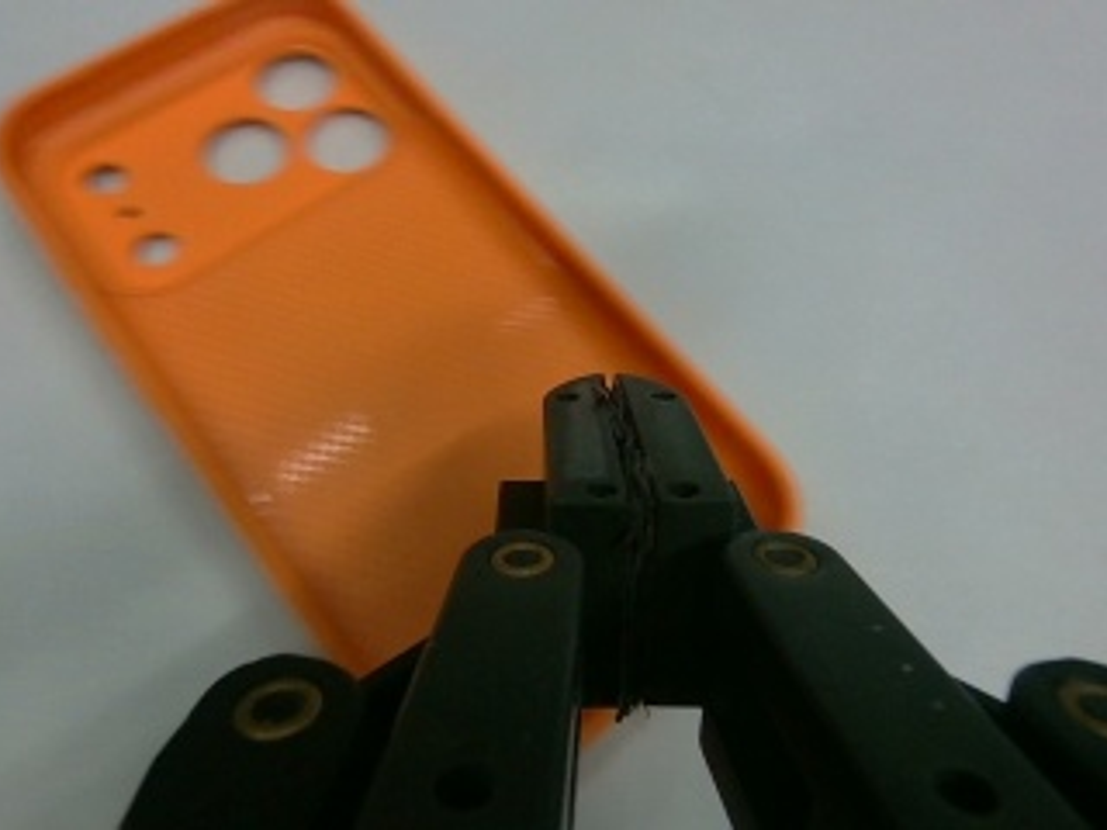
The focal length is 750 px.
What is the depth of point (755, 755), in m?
0.067
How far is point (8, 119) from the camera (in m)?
0.141
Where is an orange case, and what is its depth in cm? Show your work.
Position in the image: (358, 326)
Endpoints: (197, 458), (543, 217)
Span in the image = sqrt((543 - 197)^2 + (458 - 217)^2) = 422 px
Physical span: about 7.6 cm
Depth = focal length * physical span / span in the image = 750 * 7.6 / 422 = 13.5 cm
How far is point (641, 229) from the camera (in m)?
0.151
